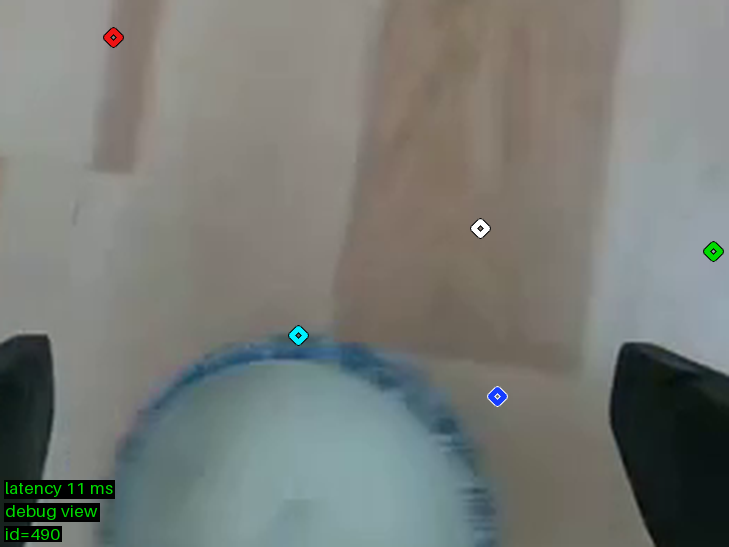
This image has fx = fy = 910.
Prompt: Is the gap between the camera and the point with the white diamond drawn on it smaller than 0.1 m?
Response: no

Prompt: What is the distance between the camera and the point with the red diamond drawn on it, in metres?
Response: 0.180 m

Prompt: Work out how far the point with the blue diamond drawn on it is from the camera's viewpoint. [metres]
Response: 0.173 m

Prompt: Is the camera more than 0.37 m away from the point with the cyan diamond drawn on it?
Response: no

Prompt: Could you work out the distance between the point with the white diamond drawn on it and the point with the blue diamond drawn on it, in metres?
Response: 0.031 m

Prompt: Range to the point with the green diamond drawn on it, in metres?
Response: 0.173 m

